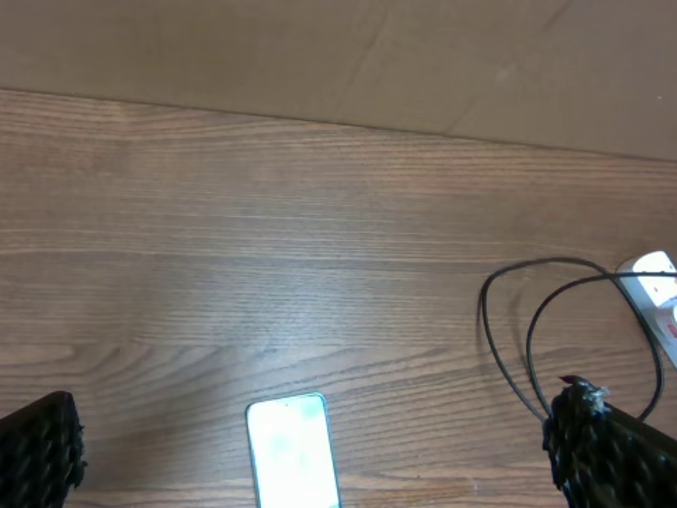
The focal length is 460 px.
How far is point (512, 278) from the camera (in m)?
0.535
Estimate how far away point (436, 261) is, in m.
0.519
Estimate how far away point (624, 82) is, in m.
0.474
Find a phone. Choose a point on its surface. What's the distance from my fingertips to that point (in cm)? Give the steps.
Where the fingertips would meet: pixel (297, 417), depth: about 9.5 cm
Phone: pixel (295, 477), depth: about 42.2 cm
Ahead = object depth - fingertip depth = 42.2 - 9.5 = 32.7 cm
Right of the fingertips: about -0.5 cm
Down from the fingertips: about 17.2 cm
Total distance = sqrt(ahead^2 + right^2 + down^2) = sqrt(32.7^2 + (-0.5)^2 + 17.2^2) = 37.0 cm
